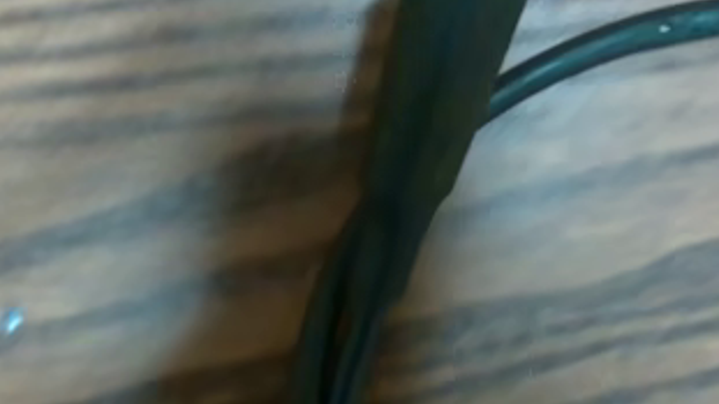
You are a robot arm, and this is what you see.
- In the actual world, pixel (597, 386) is how far from pixel (484, 167) in millimetres?
= 31
- distance from camera to pixel (713, 315) in millimetres?
= 95
- Looking at this photo, what's the depth of pixel (636, 12) in millimetres?
= 94
- Pixel (627, 91): less than 200 mm from camera?
= Yes
- What depth would a depth sensor at the camera report for pixel (484, 167) in millimetres?
= 94
- Find the depth of pixel (597, 386). Report lengths in millimetres.
= 95
- Please determine how far apart pixel (636, 12) and pixel (470, 116) are. Report lengths in millimetres.
= 25
- what is distance of pixel (470, 116) to the camera
Report lengths in millimetres.
= 88
